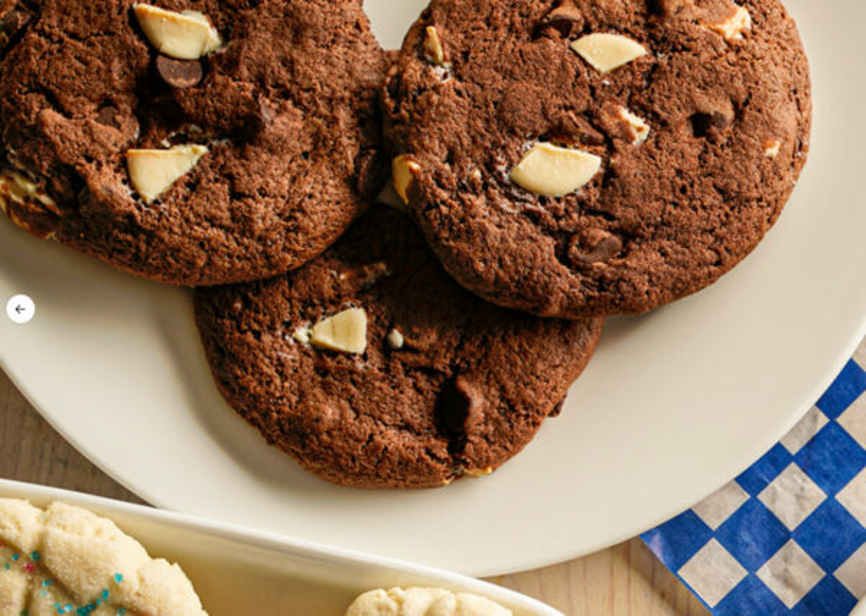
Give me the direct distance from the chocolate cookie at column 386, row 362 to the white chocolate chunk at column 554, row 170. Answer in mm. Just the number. 50
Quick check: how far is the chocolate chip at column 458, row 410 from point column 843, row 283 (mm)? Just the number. 82
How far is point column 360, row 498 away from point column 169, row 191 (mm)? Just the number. 72
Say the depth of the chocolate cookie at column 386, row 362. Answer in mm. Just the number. 253
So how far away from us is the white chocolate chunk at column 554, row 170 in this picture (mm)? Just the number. 239
